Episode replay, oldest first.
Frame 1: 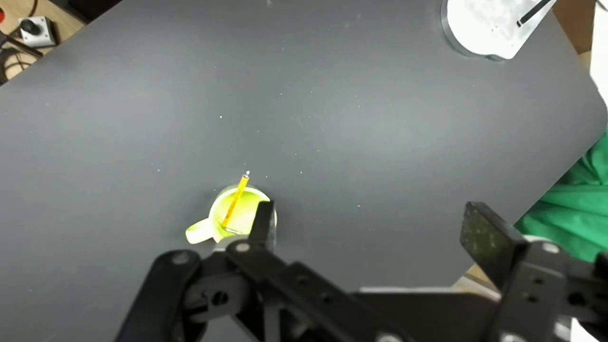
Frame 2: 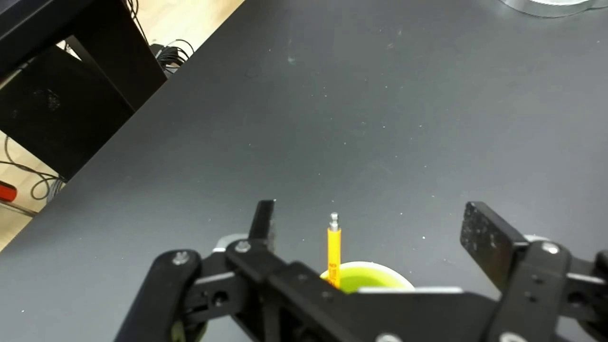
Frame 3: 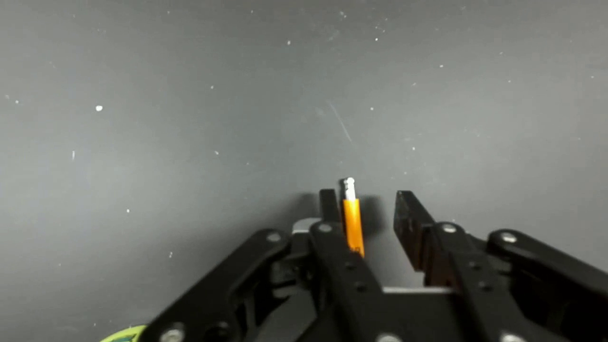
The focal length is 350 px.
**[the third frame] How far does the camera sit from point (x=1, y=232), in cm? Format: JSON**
{"answer_cm": 15.8}

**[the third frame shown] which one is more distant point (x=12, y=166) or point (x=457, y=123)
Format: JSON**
{"answer": "point (x=457, y=123)"}

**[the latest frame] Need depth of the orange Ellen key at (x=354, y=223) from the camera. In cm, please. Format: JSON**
{"answer_cm": 17.6}

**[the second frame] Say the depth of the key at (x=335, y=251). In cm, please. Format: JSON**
{"answer_cm": 21.5}

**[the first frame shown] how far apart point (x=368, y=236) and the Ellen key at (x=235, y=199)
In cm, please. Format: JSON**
{"answer_cm": 23.9}

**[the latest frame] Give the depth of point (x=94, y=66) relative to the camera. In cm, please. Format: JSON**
{"answer_cm": 17.0}

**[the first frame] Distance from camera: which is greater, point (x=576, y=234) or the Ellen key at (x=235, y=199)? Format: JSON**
{"answer": "point (x=576, y=234)"}

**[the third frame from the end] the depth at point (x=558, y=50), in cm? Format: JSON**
{"answer_cm": 65.9}

